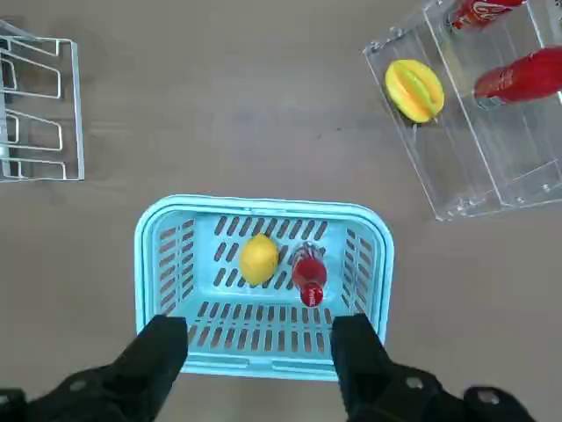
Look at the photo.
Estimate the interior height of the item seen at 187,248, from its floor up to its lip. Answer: 17.9 centimetres.
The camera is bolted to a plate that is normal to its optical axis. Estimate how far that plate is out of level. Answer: 9 degrees.
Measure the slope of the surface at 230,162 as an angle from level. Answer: 0 degrees.
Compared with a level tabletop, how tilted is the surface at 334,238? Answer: 9 degrees.
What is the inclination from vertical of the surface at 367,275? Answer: 6 degrees.
